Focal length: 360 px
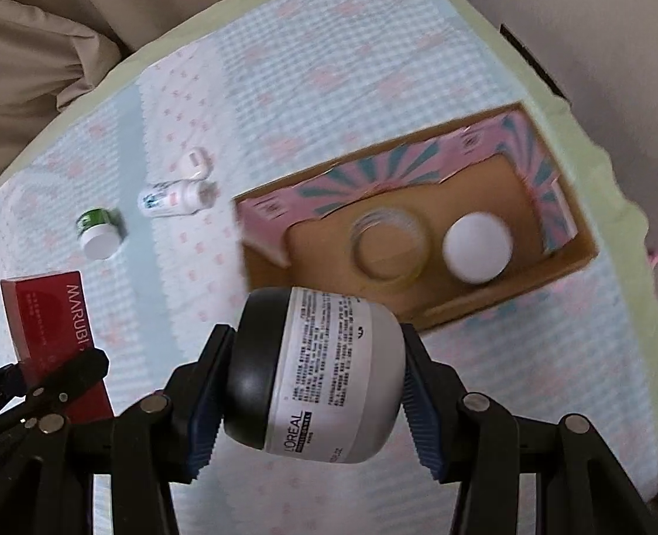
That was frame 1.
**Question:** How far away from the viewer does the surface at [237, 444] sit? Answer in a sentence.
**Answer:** Seen from the camera, the surface at [237, 444] lies at a depth of 38.6 cm.

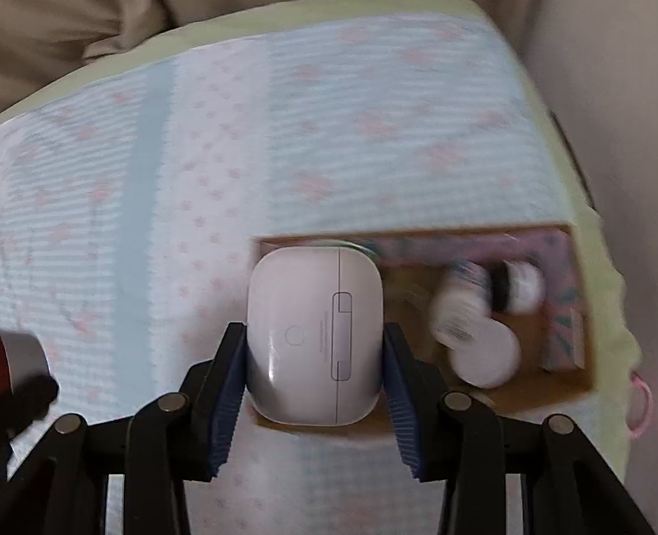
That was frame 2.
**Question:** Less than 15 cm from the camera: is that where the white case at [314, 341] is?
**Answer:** Yes.

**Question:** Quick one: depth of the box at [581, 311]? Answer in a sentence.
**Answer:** From the viewpoint of this photo, the box at [581, 311] is 26.4 cm away.

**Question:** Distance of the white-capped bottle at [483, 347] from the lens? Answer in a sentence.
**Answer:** The scene depth at the white-capped bottle at [483, 347] is 31.6 cm.

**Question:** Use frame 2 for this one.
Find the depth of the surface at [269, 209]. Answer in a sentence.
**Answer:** The surface at [269, 209] lies at roughly 42.5 cm from the camera.

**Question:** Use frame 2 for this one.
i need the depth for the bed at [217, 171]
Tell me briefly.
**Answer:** The scene depth at the bed at [217, 171] is 44.9 cm.

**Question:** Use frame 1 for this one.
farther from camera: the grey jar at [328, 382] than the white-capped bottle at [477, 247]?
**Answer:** No.

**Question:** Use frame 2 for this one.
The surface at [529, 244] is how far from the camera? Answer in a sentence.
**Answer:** In camera coordinates, the surface at [529, 244] has a depth of 31.6 cm.

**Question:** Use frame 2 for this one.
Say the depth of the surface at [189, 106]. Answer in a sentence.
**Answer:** The photo places the surface at [189, 106] at a depth of 48.6 cm.

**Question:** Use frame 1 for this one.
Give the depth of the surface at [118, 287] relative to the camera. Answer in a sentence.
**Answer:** From the lens, the surface at [118, 287] is about 47.3 cm away.

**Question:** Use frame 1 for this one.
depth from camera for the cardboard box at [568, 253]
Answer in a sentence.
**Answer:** The distance from the camera to the cardboard box at [568, 253] is 28.1 cm.

